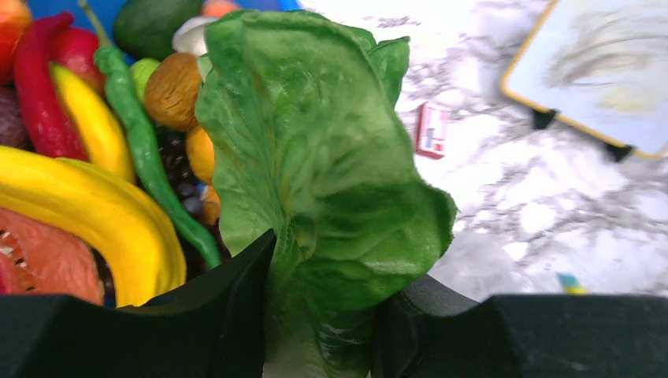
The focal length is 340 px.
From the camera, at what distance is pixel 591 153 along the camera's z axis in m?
0.533

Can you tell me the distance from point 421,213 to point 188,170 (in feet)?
0.970

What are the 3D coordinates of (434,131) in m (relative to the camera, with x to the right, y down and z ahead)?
(0.127, -0.080, 0.446)

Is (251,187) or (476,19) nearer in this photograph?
(251,187)

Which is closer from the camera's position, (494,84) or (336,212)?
(336,212)

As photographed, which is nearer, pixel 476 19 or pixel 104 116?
pixel 104 116

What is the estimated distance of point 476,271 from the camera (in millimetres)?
443

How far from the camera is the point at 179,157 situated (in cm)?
32.1

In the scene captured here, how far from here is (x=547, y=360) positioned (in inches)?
1.18

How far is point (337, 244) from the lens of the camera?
0.078 m

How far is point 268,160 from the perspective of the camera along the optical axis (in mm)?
96

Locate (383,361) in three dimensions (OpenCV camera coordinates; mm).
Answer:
(11, 41, 83)

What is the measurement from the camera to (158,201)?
281 mm

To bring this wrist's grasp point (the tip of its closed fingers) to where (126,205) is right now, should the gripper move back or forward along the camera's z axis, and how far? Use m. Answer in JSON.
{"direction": "forward", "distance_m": 0.087}

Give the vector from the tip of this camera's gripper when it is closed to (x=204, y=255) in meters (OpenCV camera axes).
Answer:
(-0.102, 0.033, 0.131)

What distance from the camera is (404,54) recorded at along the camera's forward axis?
0.105 meters

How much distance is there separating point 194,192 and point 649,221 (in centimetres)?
67.2

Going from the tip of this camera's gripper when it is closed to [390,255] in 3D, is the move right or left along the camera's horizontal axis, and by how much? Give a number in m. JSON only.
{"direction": "right", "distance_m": 0.019}

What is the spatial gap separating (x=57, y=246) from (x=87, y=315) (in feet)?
0.938

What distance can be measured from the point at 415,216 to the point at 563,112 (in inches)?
20.91

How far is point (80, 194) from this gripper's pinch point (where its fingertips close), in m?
0.172

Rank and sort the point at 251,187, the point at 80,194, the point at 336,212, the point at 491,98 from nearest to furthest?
the point at 336,212
the point at 251,187
the point at 80,194
the point at 491,98

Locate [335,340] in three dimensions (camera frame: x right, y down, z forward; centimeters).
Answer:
(0.0, 4.1, 9.5)

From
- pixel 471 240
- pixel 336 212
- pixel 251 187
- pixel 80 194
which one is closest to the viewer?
pixel 336 212

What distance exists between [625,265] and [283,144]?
634 mm

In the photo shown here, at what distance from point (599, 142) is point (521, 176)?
6.80 inches

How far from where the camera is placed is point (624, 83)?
1.535 ft
